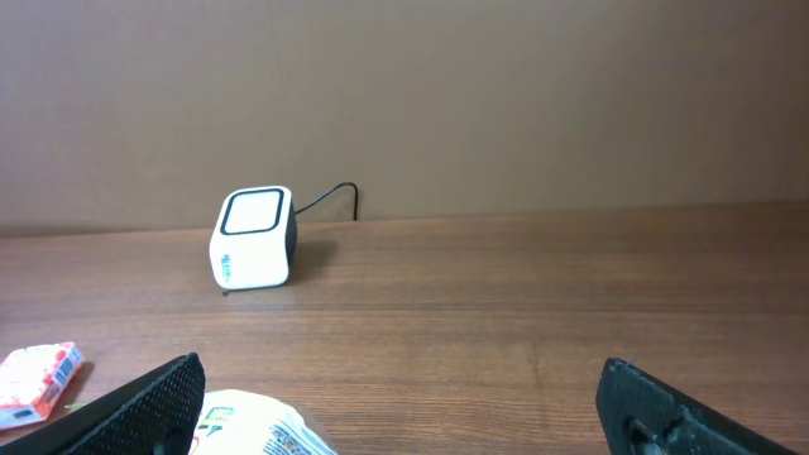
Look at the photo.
How far forward along the tool axis does the small red-and-pink packet at (41, 367) sit relative to the gripper's fingertips?
A) 39.7 centimetres
B) 19.9 centimetres
B
Would a move to the left bring the gripper in line with the small red-and-pink packet at (41, 367)?
A) No
B) Yes
B
